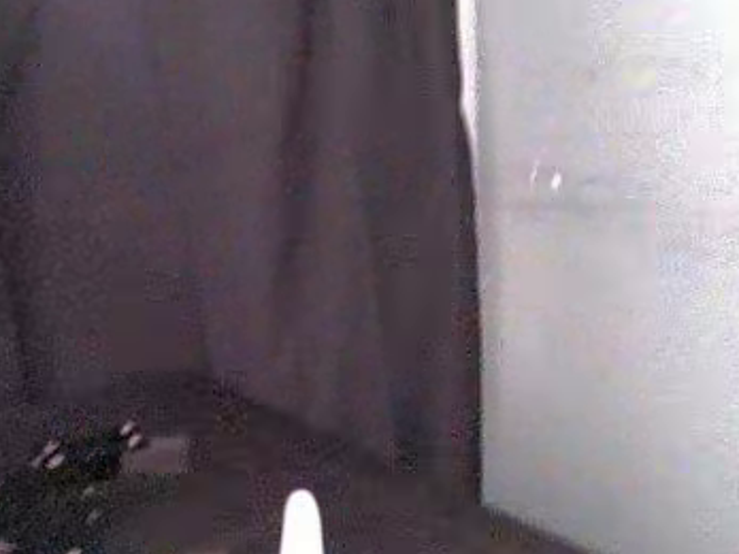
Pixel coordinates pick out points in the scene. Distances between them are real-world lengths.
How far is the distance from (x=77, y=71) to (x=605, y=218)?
0.509m

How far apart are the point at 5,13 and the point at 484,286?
0.555 meters

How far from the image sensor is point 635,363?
83.2 centimetres

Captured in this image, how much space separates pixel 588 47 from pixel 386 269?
29.0 cm

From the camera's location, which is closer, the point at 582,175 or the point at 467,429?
the point at 582,175

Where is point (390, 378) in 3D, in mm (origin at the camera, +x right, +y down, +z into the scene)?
(21, 112, 933)

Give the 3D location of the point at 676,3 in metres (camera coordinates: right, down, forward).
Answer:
(0.249, -0.225, 0.738)

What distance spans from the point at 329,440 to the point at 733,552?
387 mm

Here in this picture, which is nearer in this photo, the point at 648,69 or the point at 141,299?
the point at 648,69

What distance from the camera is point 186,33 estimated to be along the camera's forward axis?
78.6 centimetres

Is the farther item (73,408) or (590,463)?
(590,463)

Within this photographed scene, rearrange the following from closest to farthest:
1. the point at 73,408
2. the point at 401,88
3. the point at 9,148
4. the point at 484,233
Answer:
the point at 9,148, the point at 73,408, the point at 401,88, the point at 484,233

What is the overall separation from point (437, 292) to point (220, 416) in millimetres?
274

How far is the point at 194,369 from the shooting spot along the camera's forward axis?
0.890m

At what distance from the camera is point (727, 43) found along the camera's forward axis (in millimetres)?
717

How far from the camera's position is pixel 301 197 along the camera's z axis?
878 mm

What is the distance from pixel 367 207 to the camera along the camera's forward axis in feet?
2.941

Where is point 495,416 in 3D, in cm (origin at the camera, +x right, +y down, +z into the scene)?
(13.8, 15.7, 96.5)

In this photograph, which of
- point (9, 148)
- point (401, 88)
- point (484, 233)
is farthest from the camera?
point (484, 233)

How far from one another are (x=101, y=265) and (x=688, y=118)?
1.791ft

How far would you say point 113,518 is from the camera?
58.6 centimetres

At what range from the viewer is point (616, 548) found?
2.922 ft

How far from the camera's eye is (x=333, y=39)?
84.8cm
